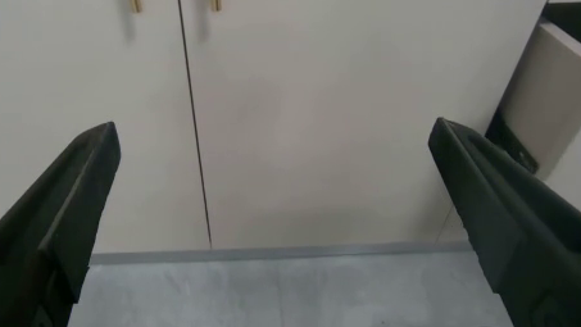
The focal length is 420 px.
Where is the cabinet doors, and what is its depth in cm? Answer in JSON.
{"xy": [352, 71], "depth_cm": 47.5}
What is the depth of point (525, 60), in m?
0.498
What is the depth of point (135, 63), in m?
0.457
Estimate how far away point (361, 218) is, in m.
0.655
